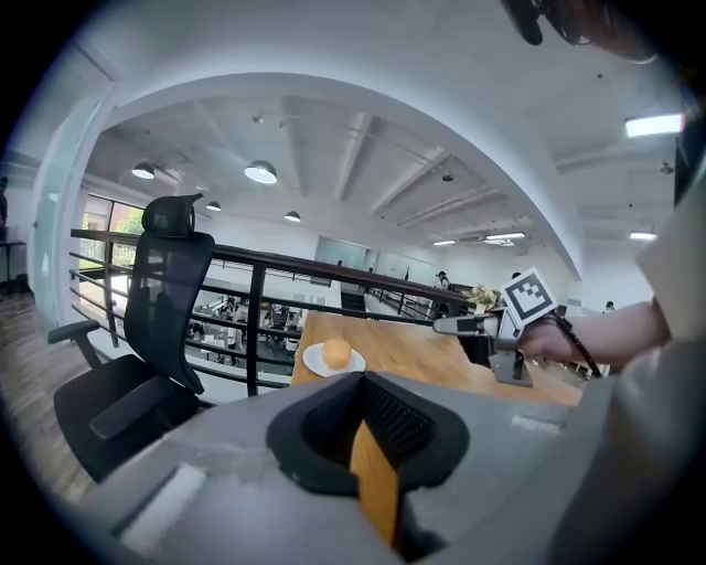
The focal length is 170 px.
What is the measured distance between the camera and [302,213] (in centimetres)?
574.6

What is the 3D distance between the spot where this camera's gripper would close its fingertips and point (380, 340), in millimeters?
526

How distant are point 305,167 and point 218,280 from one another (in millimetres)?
4888

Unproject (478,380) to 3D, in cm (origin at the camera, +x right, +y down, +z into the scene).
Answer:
(37.7, 29.3, 40.1)

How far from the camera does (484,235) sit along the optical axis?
453.8 centimetres

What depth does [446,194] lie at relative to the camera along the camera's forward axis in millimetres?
3808

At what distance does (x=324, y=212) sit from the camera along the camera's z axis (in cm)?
590.9

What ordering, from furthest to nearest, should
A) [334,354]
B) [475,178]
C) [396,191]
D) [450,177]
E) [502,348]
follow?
[396,191]
[475,178]
[450,177]
[334,354]
[502,348]

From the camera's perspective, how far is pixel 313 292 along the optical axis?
19.807 ft

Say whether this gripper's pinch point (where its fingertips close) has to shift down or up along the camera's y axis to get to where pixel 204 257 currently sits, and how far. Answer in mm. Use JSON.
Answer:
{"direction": "up", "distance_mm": 140}

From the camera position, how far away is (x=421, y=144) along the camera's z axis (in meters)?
2.467

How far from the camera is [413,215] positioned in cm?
544.9

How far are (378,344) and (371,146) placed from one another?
13.053 feet

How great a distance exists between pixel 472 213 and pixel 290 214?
219.34 inches

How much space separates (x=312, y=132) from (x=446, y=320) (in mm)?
4273

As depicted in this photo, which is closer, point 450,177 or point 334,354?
point 334,354

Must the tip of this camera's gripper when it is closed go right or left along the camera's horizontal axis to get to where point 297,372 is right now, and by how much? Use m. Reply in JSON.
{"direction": "left", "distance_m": 0.135}

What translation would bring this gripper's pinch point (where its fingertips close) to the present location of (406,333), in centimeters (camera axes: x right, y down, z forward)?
(22.9, 17.3, 62.7)

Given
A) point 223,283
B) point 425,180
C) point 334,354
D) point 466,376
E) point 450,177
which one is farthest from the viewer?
point 223,283

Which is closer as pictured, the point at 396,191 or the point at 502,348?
the point at 502,348

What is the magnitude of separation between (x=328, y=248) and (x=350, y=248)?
87.7 centimetres

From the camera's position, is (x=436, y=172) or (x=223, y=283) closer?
(x=436, y=172)

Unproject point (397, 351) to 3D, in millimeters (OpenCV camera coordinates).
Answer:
(145, 228, 539)

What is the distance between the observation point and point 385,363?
1.462ft

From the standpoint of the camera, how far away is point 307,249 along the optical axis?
606.0 centimetres

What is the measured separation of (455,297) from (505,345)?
3.017 ft

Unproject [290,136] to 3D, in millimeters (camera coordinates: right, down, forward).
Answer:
(-1368, -3159, 2700)
